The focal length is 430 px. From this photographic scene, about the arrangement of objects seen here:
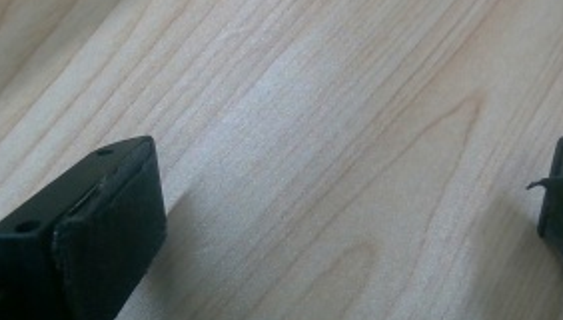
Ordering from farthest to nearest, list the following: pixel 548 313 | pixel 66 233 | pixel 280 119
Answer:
pixel 280 119
pixel 548 313
pixel 66 233

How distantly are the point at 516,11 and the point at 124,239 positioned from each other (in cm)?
11.8

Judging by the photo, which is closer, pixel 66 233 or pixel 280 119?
pixel 66 233

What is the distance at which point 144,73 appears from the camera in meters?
0.12

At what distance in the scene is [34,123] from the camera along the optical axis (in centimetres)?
11.6

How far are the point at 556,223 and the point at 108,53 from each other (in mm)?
117

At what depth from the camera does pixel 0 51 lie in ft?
0.41

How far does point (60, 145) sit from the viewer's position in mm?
113

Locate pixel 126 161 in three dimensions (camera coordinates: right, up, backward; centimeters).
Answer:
(-2.7, 0.0, -7.9)

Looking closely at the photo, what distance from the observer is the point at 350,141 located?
107 mm

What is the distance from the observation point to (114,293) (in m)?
0.07

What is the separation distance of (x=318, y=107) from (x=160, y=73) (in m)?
0.04

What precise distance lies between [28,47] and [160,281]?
78 mm

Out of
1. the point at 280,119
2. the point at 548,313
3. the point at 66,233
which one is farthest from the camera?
the point at 280,119

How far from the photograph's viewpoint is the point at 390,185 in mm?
101

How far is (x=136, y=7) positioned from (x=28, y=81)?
0.04m

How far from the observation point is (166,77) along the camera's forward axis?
119mm

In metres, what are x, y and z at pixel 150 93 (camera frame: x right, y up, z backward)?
(-0.034, 0.017, -0.117)

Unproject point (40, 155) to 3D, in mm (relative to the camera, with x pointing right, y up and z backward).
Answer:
(-59, 1, -112)

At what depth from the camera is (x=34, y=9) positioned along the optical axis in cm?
13.2

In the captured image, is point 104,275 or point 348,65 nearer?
point 104,275

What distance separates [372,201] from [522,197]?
0.116 feet

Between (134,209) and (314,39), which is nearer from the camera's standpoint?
(134,209)
